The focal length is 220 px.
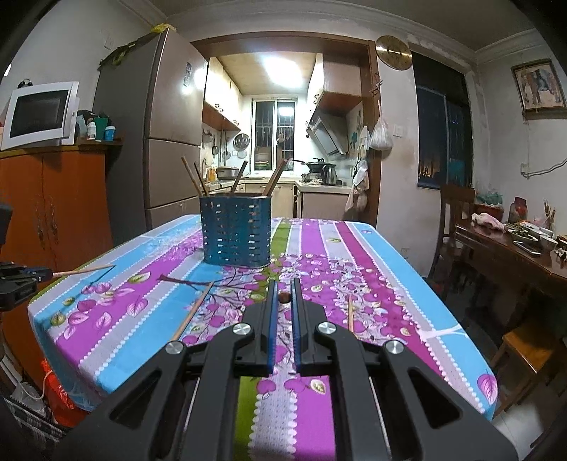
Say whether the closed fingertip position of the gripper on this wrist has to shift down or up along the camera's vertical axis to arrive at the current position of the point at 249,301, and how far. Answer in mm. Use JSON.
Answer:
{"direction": "down", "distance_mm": 64}

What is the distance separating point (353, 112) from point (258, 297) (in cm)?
221.3

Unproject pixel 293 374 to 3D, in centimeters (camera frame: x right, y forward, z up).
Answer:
(0.9, 18.9, -14.2)

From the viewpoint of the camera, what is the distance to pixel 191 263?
0.429 meters

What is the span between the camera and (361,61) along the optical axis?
1374 mm

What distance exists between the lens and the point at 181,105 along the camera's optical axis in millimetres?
1012

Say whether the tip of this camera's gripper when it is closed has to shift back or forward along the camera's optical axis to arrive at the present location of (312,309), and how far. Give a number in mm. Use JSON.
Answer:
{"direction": "back", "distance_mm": 33}

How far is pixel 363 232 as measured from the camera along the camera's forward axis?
692 millimetres

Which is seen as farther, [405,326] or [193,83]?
[193,83]

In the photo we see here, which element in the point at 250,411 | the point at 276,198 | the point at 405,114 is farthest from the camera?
the point at 276,198

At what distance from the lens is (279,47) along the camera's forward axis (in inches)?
53.18

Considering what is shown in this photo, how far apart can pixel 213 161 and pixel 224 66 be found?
4.872ft

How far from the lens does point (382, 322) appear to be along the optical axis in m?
0.263

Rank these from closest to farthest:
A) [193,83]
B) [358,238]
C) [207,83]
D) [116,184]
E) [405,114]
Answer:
[358,238] → [116,184] → [193,83] → [405,114] → [207,83]

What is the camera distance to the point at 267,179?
3.247 m

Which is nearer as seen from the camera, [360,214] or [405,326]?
[405,326]

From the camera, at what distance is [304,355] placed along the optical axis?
0.068 metres

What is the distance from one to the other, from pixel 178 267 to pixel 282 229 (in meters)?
0.365

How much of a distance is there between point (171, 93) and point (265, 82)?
2375mm

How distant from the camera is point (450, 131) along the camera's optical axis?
1428 millimetres

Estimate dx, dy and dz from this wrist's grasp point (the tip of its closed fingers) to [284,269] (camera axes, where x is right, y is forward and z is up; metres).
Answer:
(-0.002, 0.296, -0.031)

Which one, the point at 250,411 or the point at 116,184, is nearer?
the point at 250,411

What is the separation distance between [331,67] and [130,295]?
6.898 ft

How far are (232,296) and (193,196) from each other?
3.941 ft

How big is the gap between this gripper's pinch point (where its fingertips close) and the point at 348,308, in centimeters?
20.4

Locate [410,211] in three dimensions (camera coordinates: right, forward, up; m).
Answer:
(1.012, 1.550, 0.185)

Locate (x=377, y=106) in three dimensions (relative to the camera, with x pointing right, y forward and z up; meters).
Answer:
(0.701, 1.333, 0.974)
